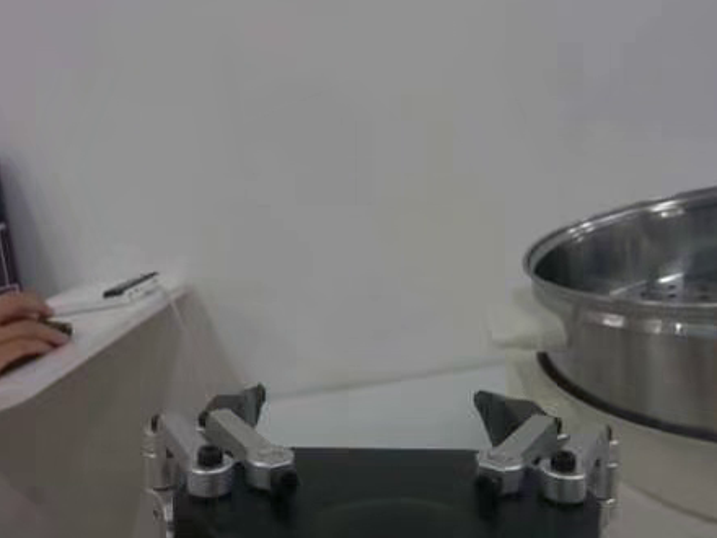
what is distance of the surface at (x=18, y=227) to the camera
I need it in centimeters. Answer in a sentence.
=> From where the picture was taken, the surface at (x=18, y=227) is about 85.0 centimeters away.
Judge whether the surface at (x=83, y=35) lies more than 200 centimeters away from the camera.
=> no
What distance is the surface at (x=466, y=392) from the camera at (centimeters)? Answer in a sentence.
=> The camera sees the surface at (x=466, y=392) at a depth of 69.4 centimeters.
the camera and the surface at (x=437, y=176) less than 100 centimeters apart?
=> yes
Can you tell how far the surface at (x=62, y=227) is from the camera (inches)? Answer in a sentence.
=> In camera coordinates, the surface at (x=62, y=227) has a depth of 32.9 inches.
